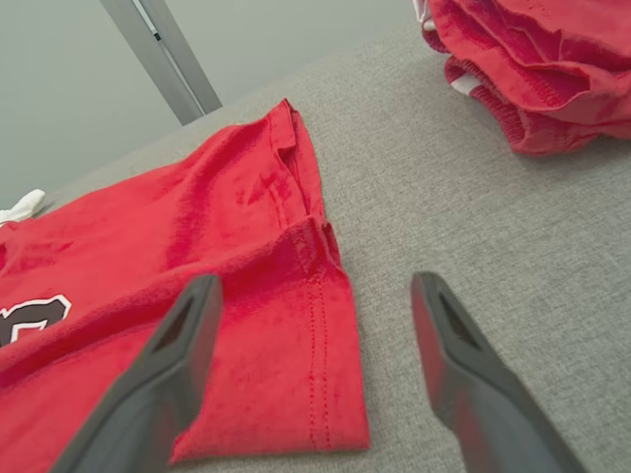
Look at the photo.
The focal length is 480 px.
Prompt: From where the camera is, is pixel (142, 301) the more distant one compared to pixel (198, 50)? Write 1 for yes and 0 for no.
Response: 0

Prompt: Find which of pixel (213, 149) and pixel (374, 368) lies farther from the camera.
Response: pixel (213, 149)

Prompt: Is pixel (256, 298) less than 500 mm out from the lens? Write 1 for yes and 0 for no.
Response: 1

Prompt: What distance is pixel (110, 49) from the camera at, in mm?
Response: 689

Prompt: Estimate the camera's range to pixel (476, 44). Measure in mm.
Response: 230

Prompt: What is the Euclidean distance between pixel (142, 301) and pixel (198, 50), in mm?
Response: 602

